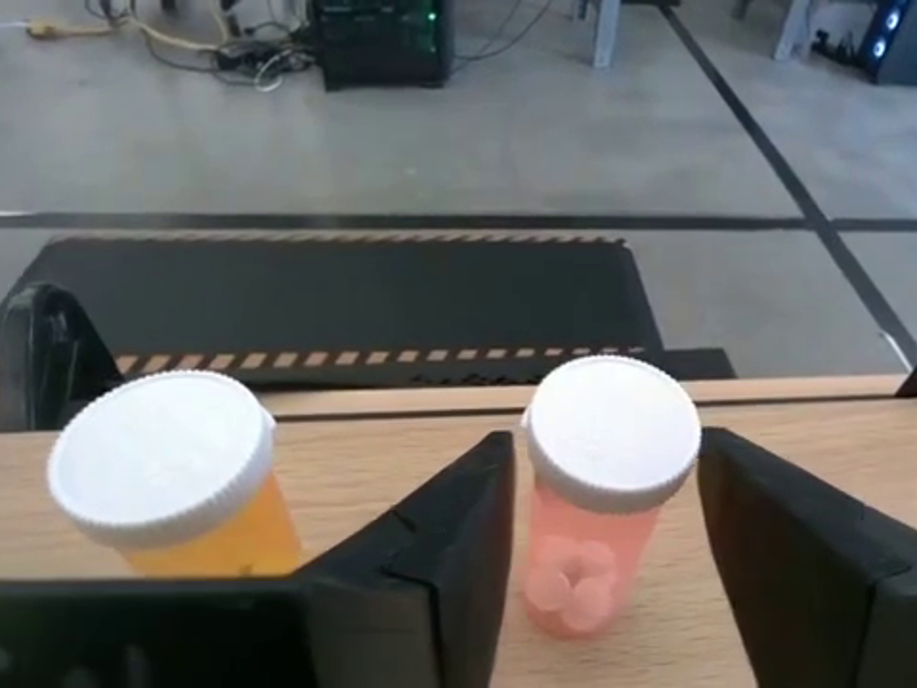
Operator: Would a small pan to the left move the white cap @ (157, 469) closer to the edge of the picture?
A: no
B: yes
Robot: A: no
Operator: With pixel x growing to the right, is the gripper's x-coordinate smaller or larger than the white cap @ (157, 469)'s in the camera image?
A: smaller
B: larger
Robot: B: larger
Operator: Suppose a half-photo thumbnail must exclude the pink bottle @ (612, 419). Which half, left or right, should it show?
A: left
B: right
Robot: A: left
